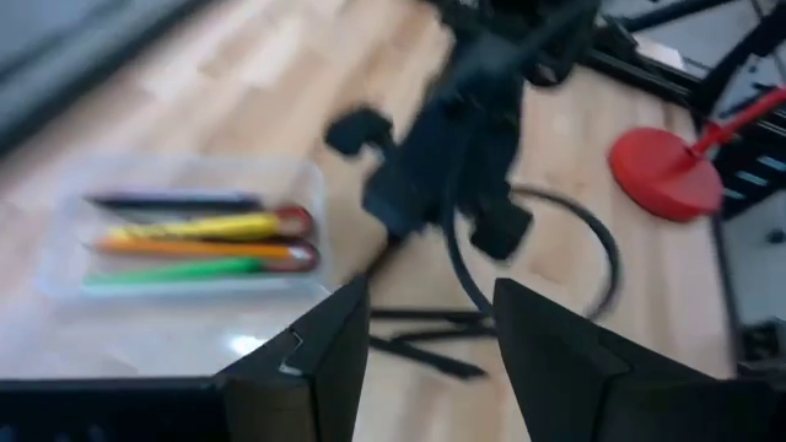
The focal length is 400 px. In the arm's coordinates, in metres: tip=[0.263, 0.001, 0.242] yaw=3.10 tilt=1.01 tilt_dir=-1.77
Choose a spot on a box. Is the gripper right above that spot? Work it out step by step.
Box: at (184, 233)
Going straight down, the gripper lands: below the picture
Gap right in the picture: about -0.157 m
Gap up in the picture: about 0.168 m
Picture right, in the arm's axes = (cos(yaw), sin(yaw)) = (cos(3.10), sin(3.10)) = (-0.999, 0.042)
Picture up, in the arm's axes = (-sin(yaw), cos(yaw)) = (-0.042, -0.999)
Move = gap right * picture right + gap up * picture up = -0.157 * (-0.999, 0.042) + 0.168 * (-0.042, -0.999) = (0.150, -0.174) m
Goal = tip + move = (0.263, 0.001) + (0.150, -0.174) = (0.413, -0.173) m
Length of the move = sqrt(0.150^2 + (-0.174)^2) = 0.230 m
Lined up (within 0.02 m)? 0.230 >= 0.02, so no
